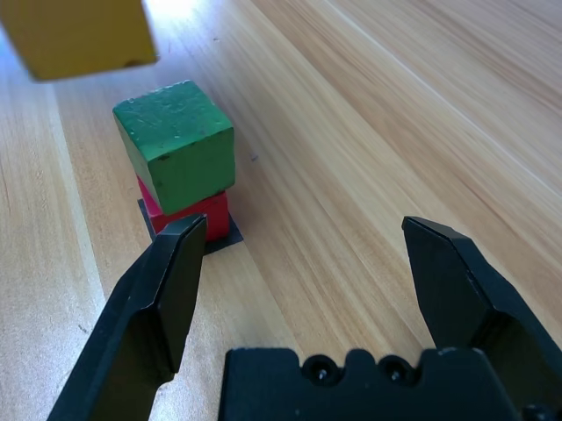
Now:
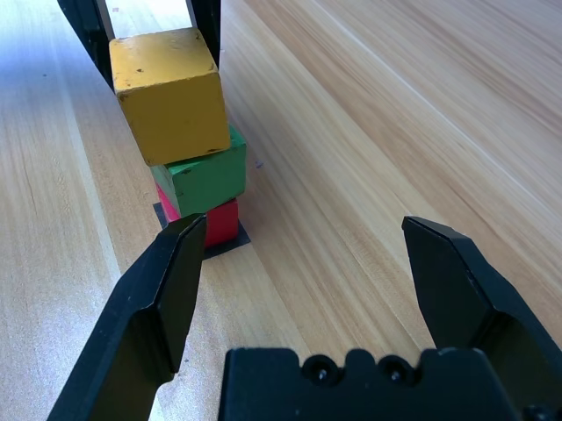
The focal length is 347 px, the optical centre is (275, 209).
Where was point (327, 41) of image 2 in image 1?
[327, 30]
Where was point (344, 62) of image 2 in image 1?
[346, 51]
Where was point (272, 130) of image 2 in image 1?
[268, 121]
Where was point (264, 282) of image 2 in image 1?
[258, 285]
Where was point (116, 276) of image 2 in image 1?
[93, 278]
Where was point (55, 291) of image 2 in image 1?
[26, 295]
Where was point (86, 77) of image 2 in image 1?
hidden
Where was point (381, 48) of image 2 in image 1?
[384, 37]
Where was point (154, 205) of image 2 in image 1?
[139, 201]
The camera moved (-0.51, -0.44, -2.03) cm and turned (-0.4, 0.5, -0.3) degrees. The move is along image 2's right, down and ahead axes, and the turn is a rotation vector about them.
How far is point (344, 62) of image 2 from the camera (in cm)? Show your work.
Same point in image 1: (346, 51)
Lens distortion: small
Corrected for the turn = (346, 51) rotated by (0.4, -0.5, 0.3) degrees = (344, 49)
Disparity in y = 49 - 62 = -13 px
Pixels from centre = 49 - 209 = -160 px
Depth = (focal length * move down - pixels from centre * move ahead) / disparity = (347 * (-0.44) - (-160) * (-2.03)) / (-13) = (-152.68 - 324.8) / (-13) = -477.48 / (-13) = 36.7 cm
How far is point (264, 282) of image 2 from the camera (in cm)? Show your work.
Same point in image 1: (258, 285)
Lens distortion: small
Corrected for the turn = (258, 285) rotated by (0.4, -0.5, 0.3) degrees = (255, 282)
Disparity in x = 255 - 264 = -9 px, too small to triangulate
Depth by eye ~ 21.4 cm
